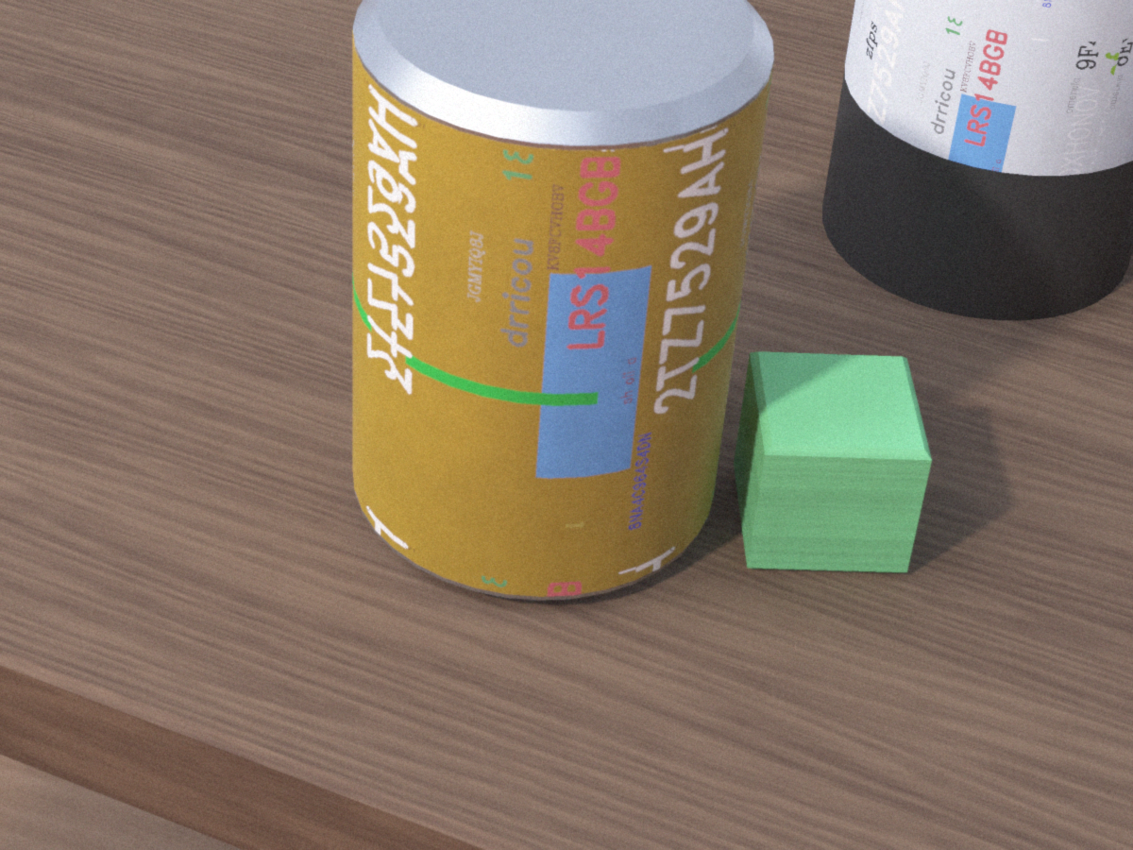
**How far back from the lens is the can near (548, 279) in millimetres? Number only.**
366

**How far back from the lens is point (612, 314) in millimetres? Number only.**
372

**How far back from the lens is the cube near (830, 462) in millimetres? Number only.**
411

